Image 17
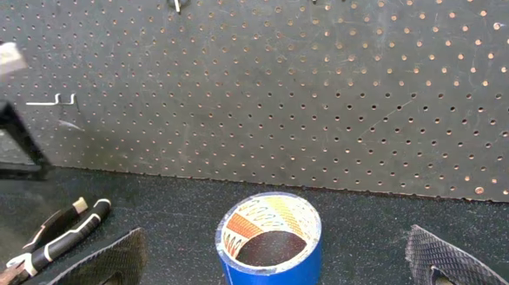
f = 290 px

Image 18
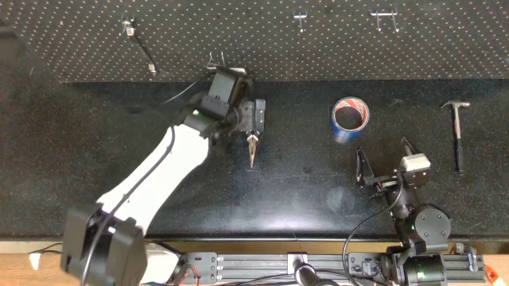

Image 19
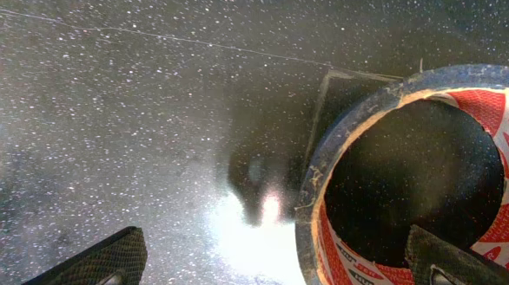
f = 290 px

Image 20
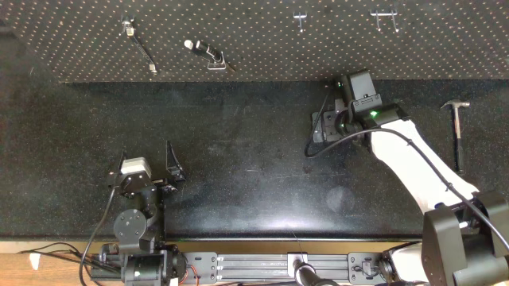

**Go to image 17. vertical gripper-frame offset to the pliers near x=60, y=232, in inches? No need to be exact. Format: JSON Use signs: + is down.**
{"down_in": 7}

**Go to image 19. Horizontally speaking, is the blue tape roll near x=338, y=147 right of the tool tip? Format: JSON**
{"answer": true}

